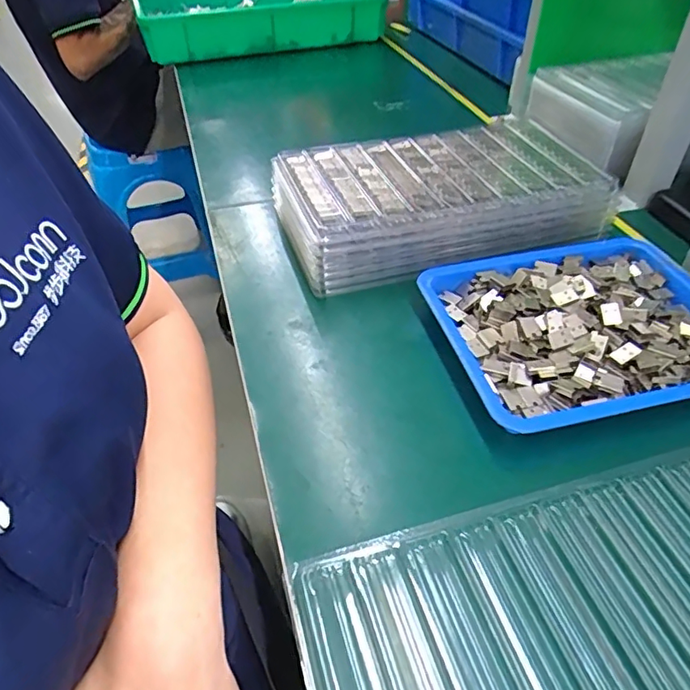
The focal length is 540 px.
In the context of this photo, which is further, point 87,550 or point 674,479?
point 674,479

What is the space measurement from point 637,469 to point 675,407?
51mm

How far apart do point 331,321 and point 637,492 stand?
0.253 meters

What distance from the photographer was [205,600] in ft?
0.798

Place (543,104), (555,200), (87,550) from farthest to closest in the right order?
(543,104), (555,200), (87,550)

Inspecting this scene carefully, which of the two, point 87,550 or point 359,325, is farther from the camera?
point 359,325

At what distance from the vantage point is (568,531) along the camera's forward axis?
0.303m

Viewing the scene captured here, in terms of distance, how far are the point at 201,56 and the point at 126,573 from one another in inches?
36.48

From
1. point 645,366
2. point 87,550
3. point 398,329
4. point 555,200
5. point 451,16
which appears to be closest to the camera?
point 87,550

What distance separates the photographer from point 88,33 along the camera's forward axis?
1.126 meters

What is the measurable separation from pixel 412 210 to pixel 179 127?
3.476 ft

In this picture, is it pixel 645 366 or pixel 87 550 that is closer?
pixel 87 550

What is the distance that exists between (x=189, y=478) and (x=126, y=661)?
0.287ft

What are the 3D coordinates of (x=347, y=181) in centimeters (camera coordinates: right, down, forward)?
(0.2, -15.0, 49.8)

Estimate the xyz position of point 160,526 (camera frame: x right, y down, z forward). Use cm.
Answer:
(-8.6, 8.5, 25.3)

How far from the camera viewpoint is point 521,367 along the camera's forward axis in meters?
0.379

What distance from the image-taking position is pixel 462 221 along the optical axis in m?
0.479

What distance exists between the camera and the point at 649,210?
21.54 inches

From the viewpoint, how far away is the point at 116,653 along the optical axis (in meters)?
0.224

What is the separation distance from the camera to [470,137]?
57.9 cm

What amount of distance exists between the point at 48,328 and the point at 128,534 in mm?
98

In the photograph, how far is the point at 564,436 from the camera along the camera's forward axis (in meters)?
0.346

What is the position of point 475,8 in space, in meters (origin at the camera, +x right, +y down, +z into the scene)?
(0.211, -0.543, 0.872)
